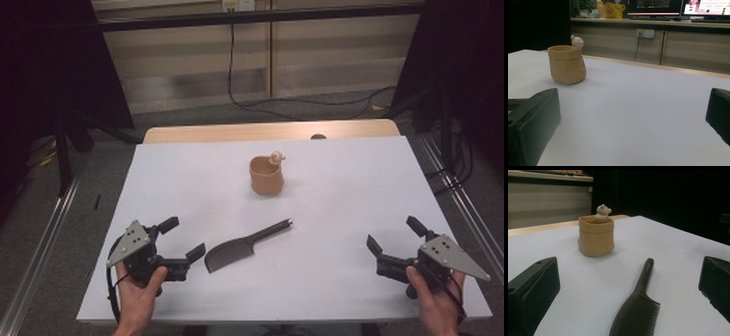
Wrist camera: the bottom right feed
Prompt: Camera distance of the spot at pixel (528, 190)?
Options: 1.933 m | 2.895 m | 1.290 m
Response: 1.290 m

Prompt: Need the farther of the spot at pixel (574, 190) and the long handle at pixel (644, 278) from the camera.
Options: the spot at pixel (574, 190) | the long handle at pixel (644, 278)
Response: the spot at pixel (574, 190)

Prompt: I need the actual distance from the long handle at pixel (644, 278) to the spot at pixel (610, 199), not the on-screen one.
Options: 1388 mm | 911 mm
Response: 1388 mm

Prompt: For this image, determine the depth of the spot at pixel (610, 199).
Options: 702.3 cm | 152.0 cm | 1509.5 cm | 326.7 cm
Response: 152.0 cm

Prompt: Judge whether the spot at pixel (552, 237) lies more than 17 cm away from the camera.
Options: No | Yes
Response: Yes

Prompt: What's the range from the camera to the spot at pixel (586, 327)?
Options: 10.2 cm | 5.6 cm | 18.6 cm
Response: 18.6 cm

